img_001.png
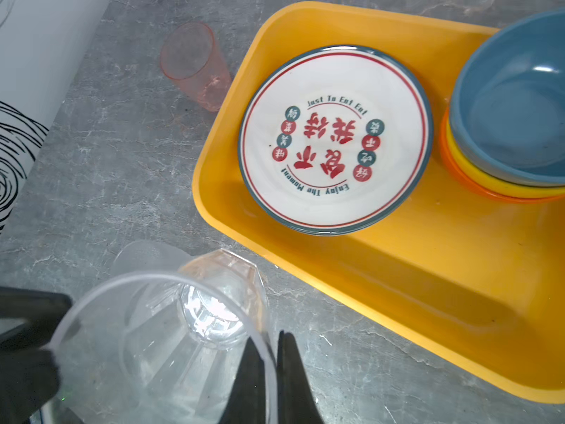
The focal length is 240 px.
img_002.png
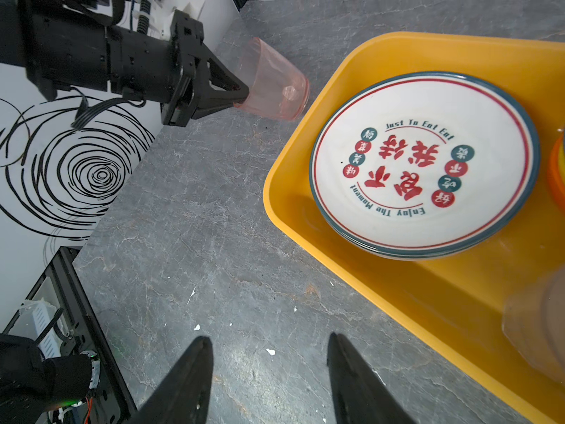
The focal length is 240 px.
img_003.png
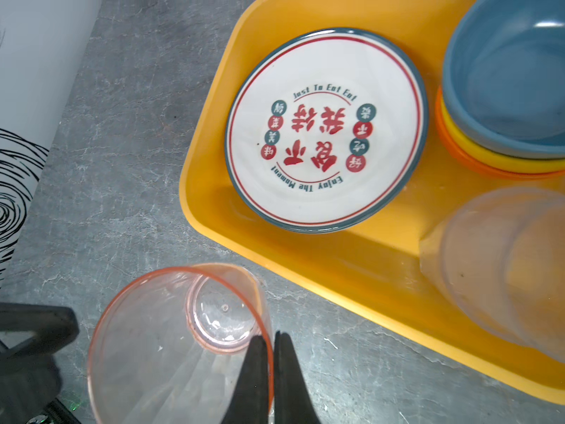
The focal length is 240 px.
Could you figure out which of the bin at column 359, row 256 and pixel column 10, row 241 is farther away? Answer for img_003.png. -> Pixel column 10, row 241
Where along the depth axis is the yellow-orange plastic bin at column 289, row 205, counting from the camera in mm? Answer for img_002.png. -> 299 mm
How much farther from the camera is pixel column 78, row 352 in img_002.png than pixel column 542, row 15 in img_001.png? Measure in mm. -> 207 mm
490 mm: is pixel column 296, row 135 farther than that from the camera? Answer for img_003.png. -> No
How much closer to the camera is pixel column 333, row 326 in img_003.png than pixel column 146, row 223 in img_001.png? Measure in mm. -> 87 mm
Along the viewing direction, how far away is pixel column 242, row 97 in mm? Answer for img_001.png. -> 270 mm
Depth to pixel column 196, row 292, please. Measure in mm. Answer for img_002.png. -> 350 mm
